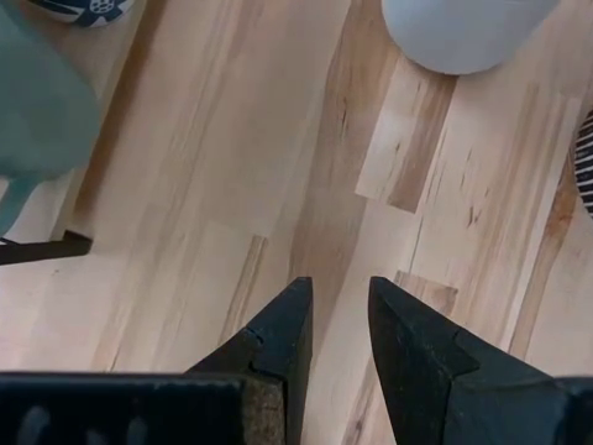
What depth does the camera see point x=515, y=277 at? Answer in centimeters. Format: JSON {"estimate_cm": 27}
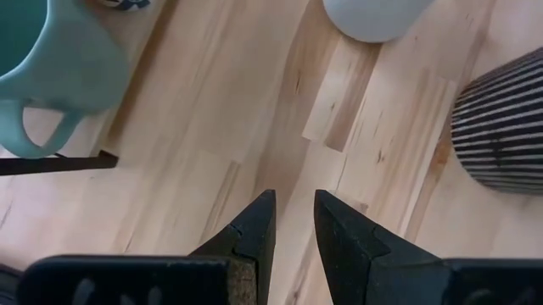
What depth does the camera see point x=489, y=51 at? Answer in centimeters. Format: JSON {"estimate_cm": 29}
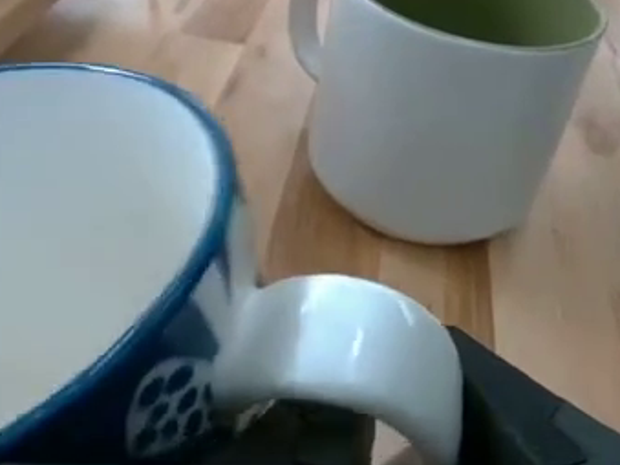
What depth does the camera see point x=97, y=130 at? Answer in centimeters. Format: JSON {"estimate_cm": 9}
